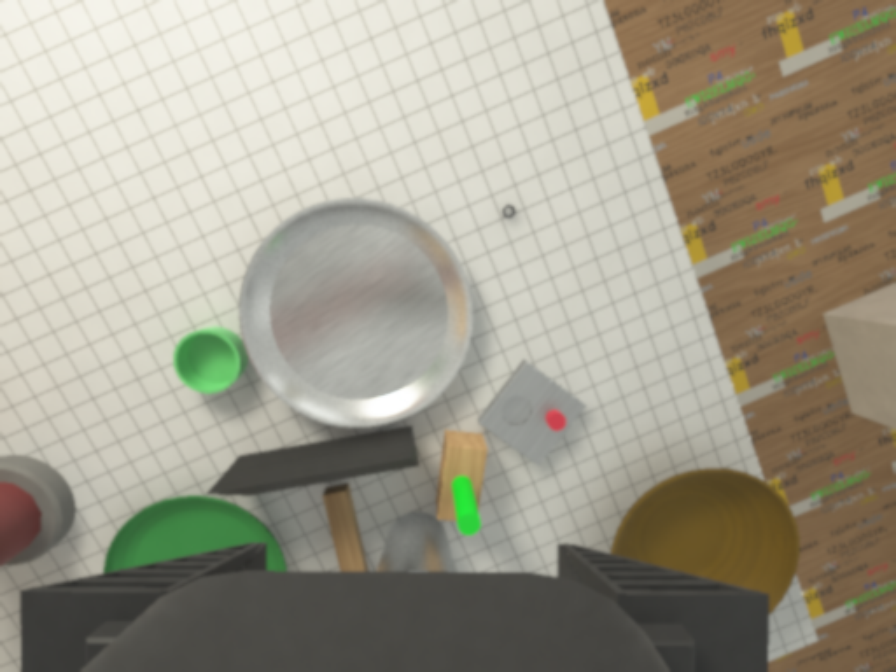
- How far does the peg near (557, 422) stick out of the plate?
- approximately 0.4 inches
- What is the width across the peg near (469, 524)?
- approximately 0.7 inches
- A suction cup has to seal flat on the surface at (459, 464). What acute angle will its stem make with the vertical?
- approximately 0°
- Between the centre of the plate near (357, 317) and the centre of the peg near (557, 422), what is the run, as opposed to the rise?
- approximately 7.3 inches
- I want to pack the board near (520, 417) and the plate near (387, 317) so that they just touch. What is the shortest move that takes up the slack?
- approximately 1.7 inches
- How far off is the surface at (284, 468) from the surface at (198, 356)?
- approximately 4.7 inches
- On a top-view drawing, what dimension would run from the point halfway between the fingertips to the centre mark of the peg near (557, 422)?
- approximately 5.1 inches
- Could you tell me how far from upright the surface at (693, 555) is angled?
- approximately 90°
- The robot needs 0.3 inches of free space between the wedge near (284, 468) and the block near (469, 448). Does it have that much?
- yes
